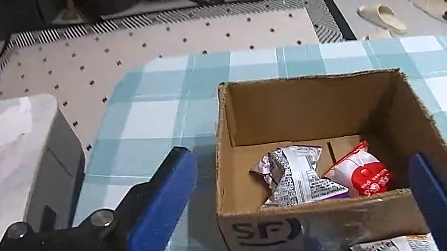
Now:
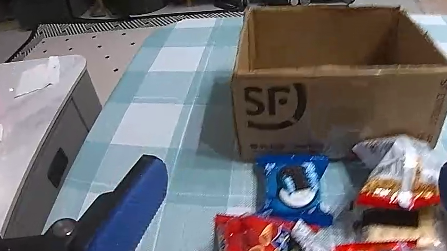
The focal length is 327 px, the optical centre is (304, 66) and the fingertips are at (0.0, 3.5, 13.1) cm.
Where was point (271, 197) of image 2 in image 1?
out of view
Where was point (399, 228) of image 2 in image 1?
out of view
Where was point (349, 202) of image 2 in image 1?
out of view
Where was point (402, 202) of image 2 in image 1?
out of view
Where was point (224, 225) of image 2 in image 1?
out of view
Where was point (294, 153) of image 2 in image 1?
out of view
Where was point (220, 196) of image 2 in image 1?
out of view
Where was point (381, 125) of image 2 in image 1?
[379, 230]
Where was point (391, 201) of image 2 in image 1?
out of view
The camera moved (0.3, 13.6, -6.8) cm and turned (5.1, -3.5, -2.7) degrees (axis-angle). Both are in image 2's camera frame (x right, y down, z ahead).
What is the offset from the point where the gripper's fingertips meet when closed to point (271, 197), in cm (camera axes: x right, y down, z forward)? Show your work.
Same point in image 1: out of view, so can't triangulate
Depth by eye ≈ 30.2 cm
Right of the camera ≈ -3.2 cm
Down from the camera ≈ 12.9 cm
Offset = (right, down, depth) − fingertips = (-3.2, 12.9, 30.2) − (0.0, 3.5, 13.1) = (-3.2, 9.4, 17.1) cm
Is that point where the fingertips would close? no
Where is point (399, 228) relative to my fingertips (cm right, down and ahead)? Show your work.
Same point in image 1: out of view, so can't triangulate
Depth by eye ≈ 27.5 cm
Right of the camera ≈ 9.1 cm
Down from the camera ≈ 15.4 cm
Offset = (right, down, depth) − fingertips = (9.1, 15.4, 27.5) − (0.0, 3.5, 13.1) = (9.1, 11.9, 14.4) cm
Is that point where the fingertips would close? no
